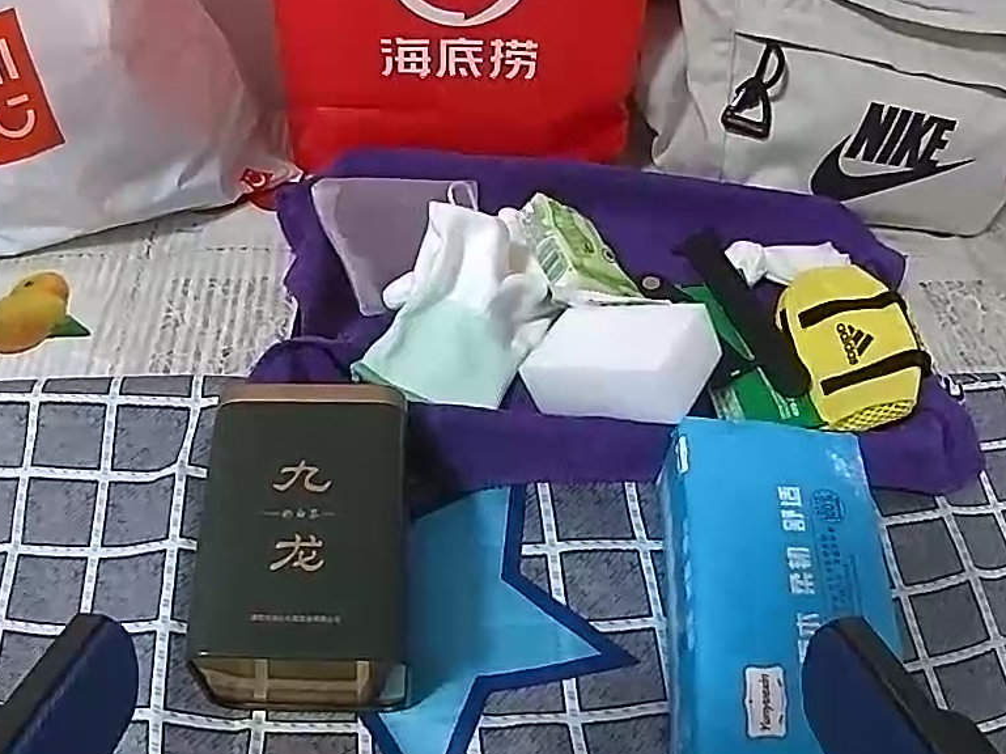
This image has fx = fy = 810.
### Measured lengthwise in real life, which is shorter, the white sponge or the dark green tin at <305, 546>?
white sponge

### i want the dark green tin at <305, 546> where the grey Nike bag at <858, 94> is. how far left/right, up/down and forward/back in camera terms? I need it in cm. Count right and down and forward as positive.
31.4, -25.0, 17.8

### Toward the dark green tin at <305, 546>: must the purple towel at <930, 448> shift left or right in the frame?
left

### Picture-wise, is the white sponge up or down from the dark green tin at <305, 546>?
up

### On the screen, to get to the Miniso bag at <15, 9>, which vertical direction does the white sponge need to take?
up

